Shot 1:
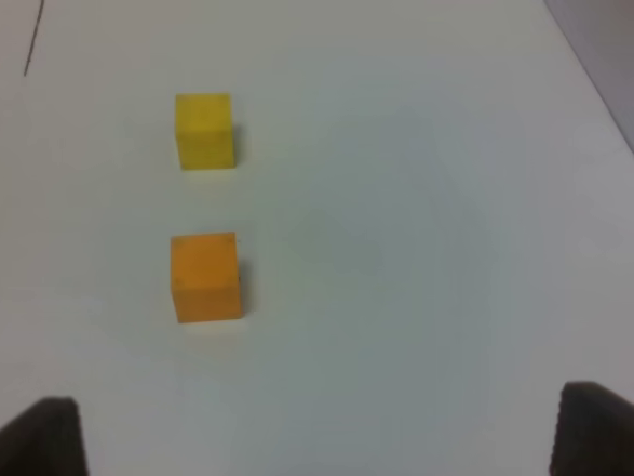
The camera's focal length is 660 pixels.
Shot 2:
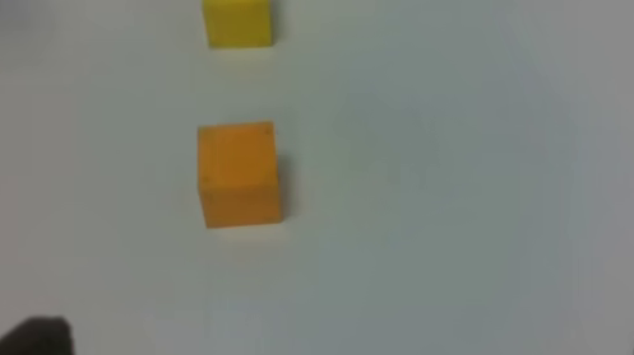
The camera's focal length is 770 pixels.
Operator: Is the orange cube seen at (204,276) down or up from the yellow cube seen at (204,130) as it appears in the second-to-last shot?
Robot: Down
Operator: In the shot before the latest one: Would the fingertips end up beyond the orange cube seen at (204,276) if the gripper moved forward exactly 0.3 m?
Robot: Yep
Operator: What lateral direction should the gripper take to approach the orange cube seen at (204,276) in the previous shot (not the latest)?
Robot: Left
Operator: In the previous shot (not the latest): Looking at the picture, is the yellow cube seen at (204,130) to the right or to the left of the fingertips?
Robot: Left
